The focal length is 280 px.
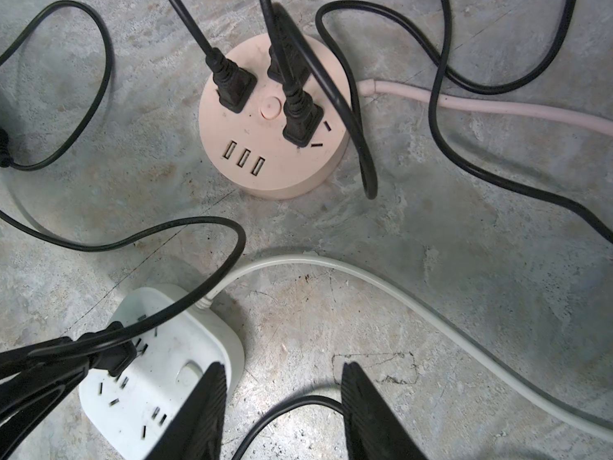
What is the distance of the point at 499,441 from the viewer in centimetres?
18.7

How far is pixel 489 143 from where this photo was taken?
0.663ft

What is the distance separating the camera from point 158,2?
0.783 ft

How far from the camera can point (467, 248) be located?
0.20 m

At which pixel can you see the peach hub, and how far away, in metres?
[274, 166], 0.184 metres

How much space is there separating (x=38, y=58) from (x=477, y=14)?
0.39 meters

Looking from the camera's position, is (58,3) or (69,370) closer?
(69,370)

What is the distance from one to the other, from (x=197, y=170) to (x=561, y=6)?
28.2cm

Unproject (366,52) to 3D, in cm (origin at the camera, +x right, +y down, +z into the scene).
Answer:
(4.5, -12.8, 21.6)

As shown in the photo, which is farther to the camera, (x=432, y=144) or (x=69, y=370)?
(x=432, y=144)

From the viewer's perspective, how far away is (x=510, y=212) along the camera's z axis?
0.648ft

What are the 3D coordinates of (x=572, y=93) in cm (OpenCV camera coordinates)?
(17.5, -8.5, 20.1)

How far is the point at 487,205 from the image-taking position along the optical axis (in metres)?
0.20

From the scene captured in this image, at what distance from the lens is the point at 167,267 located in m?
0.21

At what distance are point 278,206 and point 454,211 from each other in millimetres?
122

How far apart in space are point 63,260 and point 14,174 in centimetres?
10.1

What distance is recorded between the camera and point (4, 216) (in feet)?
0.71

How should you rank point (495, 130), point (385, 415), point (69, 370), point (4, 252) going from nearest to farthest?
point (385, 415), point (69, 370), point (495, 130), point (4, 252)
